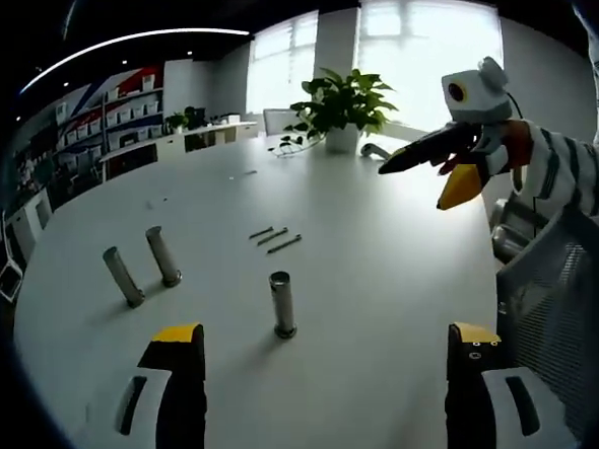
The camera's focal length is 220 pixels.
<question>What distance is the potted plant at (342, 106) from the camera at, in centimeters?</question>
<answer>approximately 71.2 cm</answer>
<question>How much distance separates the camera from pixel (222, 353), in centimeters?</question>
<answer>approximately 14.4 cm</answer>
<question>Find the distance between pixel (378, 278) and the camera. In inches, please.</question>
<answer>approximately 8.7 in</answer>
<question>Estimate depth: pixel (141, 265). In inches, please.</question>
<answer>approximately 9.0 in</answer>
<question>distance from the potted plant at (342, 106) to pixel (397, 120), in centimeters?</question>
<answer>approximately 181.6 cm</answer>
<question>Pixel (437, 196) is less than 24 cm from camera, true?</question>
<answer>no</answer>
